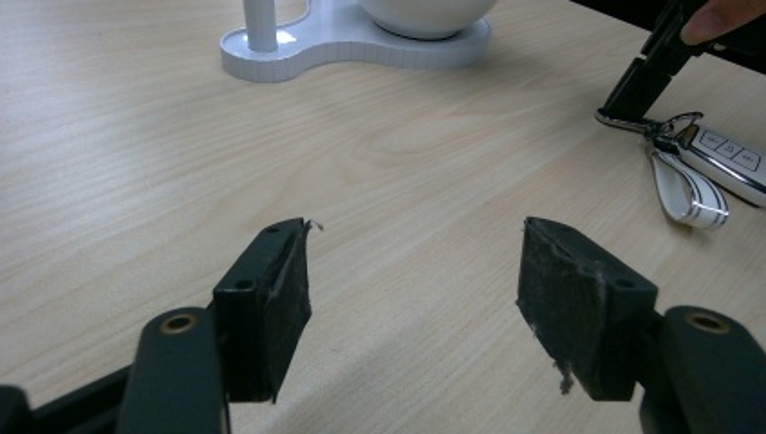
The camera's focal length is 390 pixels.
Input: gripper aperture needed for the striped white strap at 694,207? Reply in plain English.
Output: In reality, the striped white strap at 694,207 is 0.027 m wide.
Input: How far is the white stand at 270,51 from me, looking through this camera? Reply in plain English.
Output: Looking through the camera, the white stand at 270,51 is about 0.270 m away.
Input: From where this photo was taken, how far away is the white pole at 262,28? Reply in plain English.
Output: In camera coordinates, the white pole at 262,28 has a depth of 0.260 m.
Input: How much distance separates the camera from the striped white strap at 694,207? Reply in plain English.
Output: Measured from the camera, the striped white strap at 694,207 is 0.201 m away.
